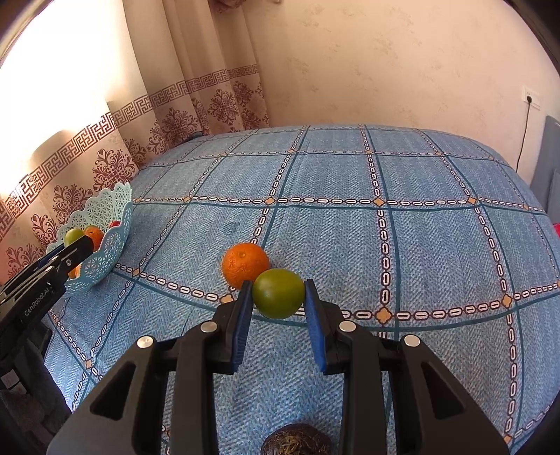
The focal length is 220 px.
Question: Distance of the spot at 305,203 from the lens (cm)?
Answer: 24.1 centimeters

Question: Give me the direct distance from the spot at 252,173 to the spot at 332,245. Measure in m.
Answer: 0.174 meters

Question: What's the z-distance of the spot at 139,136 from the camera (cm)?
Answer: 44.9 centimeters

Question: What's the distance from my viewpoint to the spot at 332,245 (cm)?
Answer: 19.5 centimeters

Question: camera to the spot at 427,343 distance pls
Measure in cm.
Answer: 11.1 centimeters

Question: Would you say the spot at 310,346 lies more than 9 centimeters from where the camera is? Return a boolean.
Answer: true

